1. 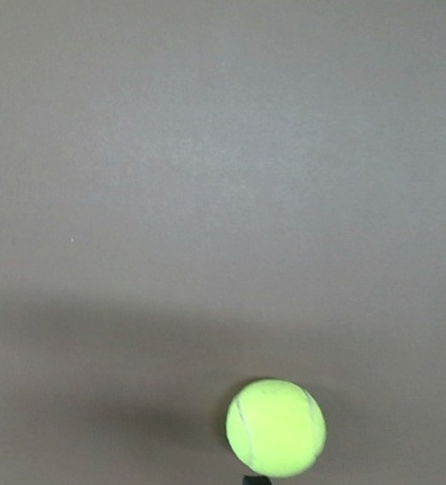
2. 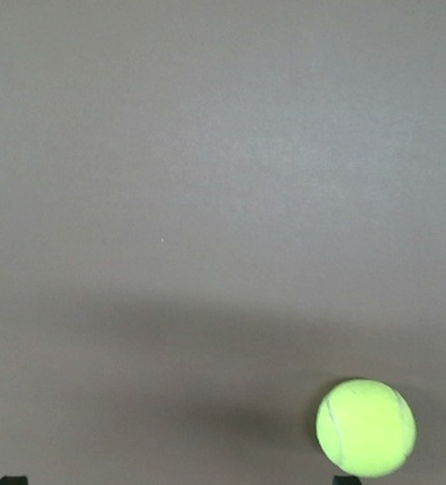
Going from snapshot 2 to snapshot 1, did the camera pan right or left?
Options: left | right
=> right
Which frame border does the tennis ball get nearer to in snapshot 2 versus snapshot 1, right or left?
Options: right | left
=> right
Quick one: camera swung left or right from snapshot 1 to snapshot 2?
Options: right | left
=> left
